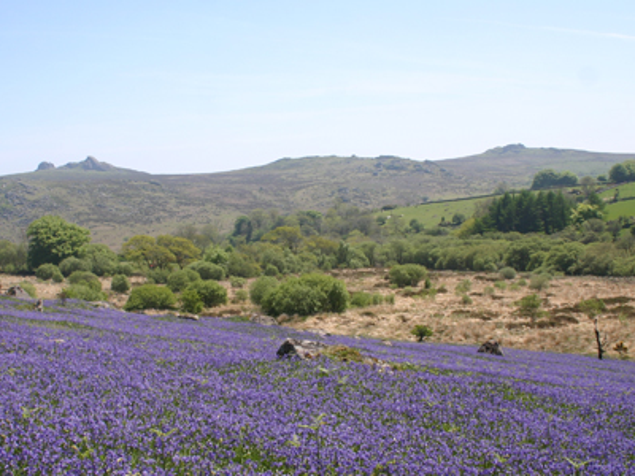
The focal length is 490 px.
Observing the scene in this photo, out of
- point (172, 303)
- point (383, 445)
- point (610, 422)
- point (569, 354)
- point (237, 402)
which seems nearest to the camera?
point (383, 445)

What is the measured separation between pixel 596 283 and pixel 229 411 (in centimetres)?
6454

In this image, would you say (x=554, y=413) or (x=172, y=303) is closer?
(x=554, y=413)

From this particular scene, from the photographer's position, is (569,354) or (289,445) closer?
(289,445)

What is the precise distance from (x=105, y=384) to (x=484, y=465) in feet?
19.3

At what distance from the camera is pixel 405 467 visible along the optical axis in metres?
5.91

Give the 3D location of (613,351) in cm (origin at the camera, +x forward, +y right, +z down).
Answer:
(2988, 1713, 662)

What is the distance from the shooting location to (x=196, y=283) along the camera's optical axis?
132ft

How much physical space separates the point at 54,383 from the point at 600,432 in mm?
9252

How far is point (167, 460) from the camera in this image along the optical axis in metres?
5.51

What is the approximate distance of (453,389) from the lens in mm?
11056

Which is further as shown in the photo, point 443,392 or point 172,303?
point 172,303

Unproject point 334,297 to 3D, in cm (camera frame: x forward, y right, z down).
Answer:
(3928, 124, 474)

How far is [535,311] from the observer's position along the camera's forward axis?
132 ft

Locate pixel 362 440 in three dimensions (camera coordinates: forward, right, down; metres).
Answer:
(6.73, 0.60, 2.74)

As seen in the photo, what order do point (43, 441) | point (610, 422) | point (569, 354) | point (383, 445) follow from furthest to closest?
point (569, 354) → point (610, 422) → point (383, 445) → point (43, 441)

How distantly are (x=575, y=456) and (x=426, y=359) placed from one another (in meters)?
9.81

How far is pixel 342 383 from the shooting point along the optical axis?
399 inches

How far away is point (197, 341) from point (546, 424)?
10123 mm

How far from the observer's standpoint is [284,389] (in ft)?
29.9

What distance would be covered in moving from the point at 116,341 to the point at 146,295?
73.2 feet

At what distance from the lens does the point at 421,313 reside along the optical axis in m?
41.1

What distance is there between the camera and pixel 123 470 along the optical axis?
508 centimetres
